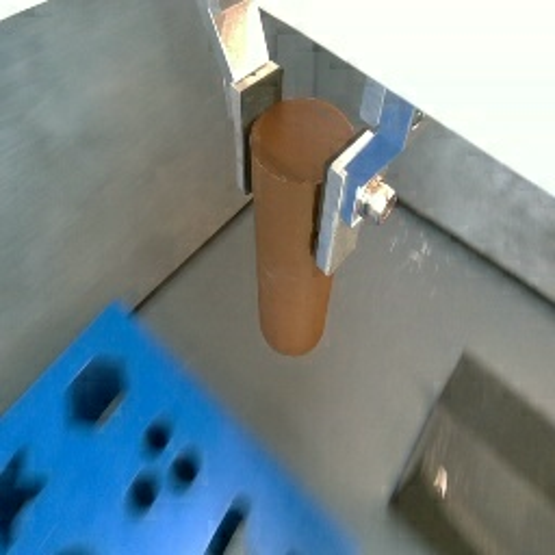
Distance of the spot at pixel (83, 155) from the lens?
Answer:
30.3 cm.
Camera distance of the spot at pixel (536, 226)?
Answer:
33.3 cm.
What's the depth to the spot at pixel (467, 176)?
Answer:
36.3 cm.
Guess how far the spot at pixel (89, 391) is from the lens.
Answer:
26.2 cm.
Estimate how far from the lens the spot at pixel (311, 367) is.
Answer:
30.7 cm.
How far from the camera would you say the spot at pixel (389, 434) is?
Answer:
27.7 cm.
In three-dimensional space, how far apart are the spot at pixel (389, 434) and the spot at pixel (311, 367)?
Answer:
7.7 cm.
